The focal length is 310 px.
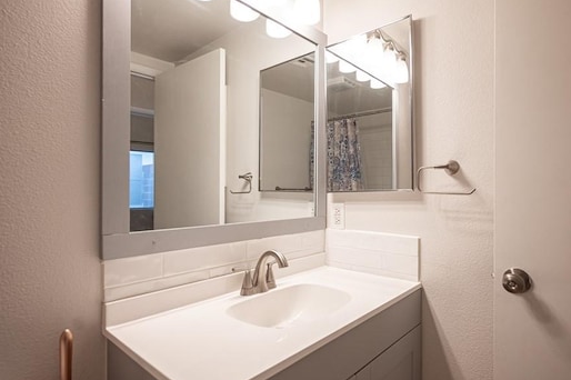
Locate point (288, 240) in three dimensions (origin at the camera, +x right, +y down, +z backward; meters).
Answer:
(0.02, 0.22, -1.35)

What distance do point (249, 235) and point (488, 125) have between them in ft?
3.12

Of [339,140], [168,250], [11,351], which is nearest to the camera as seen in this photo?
[11,351]

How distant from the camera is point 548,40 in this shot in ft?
2.51

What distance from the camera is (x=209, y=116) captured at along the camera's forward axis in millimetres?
1141

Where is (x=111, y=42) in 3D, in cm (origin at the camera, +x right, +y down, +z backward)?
(-47, -40, -88)

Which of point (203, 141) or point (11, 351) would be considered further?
point (203, 141)

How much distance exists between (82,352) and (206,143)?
0.69 m

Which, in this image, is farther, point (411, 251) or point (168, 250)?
point (411, 251)

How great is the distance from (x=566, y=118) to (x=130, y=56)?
121cm

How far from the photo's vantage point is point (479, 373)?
1.05m

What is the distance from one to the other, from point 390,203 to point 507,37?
701 millimetres

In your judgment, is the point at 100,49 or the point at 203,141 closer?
the point at 100,49

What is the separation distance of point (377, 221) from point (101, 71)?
3.63 feet

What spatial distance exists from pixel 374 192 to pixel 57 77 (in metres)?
1.12

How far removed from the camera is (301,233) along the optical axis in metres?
1.41

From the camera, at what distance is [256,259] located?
1234 mm

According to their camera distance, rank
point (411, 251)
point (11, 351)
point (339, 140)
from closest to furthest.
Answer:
point (11, 351) → point (411, 251) → point (339, 140)

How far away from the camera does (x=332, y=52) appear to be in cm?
148

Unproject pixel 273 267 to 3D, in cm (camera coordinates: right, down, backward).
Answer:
(-4, 32, -128)

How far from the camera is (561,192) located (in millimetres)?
760

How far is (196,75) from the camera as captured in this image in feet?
3.60

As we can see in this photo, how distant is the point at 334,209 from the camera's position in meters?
1.49
